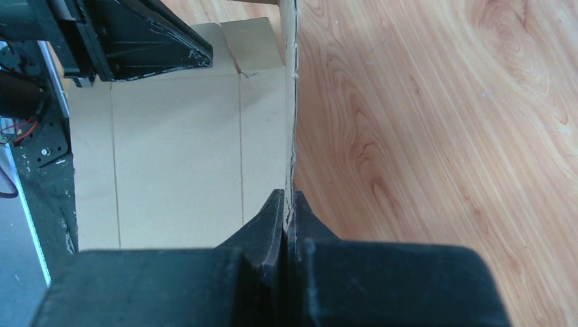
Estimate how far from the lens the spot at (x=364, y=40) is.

33.9cm

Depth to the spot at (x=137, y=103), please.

34.4cm

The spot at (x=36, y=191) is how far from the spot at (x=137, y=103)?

24.6cm

